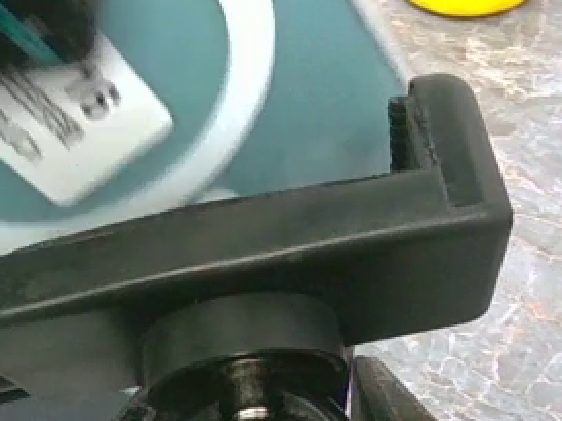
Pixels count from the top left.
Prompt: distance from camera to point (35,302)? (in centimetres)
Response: approx. 10.0 centimetres

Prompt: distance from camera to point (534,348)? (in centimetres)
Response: approx. 29.5 centimetres

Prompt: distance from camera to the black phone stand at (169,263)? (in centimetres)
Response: approx. 9.9 centimetres

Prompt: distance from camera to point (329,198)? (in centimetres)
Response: approx. 10.0 centimetres

